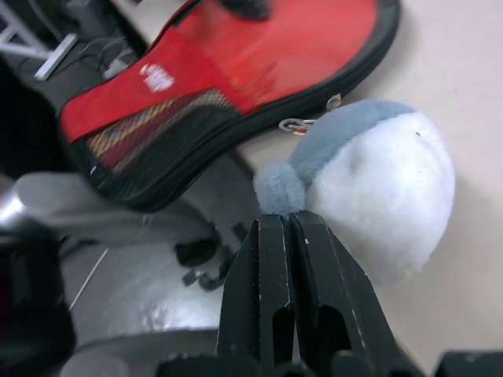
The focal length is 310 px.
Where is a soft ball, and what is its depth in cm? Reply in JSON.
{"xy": [376, 188], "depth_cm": 9.7}
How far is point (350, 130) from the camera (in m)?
0.11
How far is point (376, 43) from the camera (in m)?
0.21
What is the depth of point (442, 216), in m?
0.10
